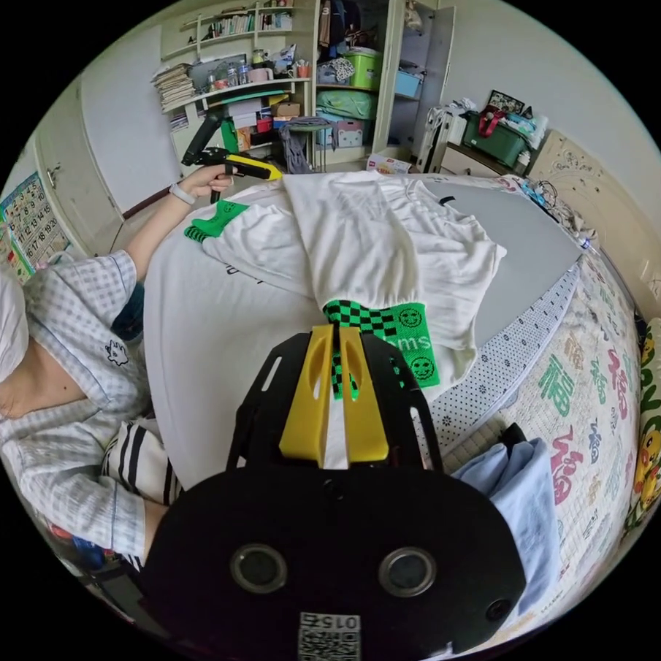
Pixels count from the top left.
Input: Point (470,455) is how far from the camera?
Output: around 19.8 cm
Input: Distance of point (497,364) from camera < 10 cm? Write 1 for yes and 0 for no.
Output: 0
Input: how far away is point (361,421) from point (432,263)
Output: around 34.1 cm
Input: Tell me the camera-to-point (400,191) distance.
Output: around 48.3 cm
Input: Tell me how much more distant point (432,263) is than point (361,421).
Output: around 25.8 cm
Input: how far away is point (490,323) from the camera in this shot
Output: around 28.8 cm
